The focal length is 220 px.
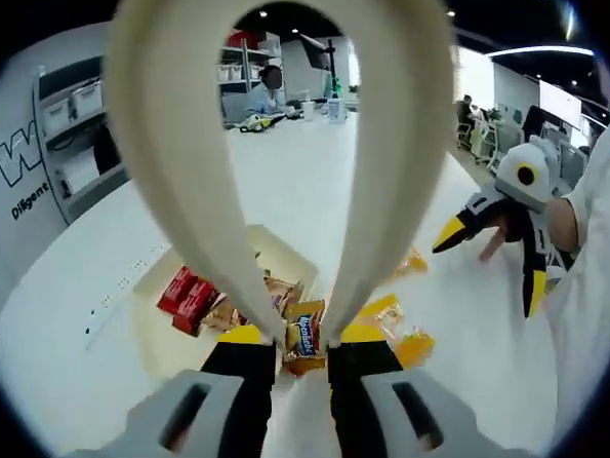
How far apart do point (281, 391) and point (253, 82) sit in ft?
12.099

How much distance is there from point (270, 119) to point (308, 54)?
1.026 m

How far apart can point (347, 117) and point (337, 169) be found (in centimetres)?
93.6

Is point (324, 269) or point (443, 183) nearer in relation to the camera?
point (324, 269)

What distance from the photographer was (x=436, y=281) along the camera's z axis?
0.215m

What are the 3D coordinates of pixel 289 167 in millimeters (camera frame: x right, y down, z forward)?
(-38, -152, 525)

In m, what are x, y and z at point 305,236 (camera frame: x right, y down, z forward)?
(0.000, 0.011, 0.301)

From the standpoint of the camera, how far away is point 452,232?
0.205 m

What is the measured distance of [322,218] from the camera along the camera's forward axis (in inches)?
13.18

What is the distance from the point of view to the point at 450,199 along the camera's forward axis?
361 millimetres

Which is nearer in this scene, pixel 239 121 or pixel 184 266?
pixel 184 266

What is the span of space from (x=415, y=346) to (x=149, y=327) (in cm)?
25.7

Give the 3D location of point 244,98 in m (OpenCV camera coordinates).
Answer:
(-0.679, -1.479, 2.062)

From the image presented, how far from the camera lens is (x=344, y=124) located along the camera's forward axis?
3.356 ft

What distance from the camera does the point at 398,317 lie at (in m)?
0.173

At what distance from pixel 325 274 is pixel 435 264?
14.2cm

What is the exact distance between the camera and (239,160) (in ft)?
2.033

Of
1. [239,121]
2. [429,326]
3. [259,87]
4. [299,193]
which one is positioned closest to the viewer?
[429,326]

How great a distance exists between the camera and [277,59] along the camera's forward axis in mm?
3238

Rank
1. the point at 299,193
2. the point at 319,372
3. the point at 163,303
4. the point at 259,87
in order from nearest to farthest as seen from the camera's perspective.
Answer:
the point at 319,372 → the point at 163,303 → the point at 299,193 → the point at 259,87

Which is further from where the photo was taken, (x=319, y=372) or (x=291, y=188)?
(x=291, y=188)

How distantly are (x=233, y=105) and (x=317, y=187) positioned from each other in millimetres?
2246

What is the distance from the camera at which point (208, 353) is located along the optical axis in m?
0.159
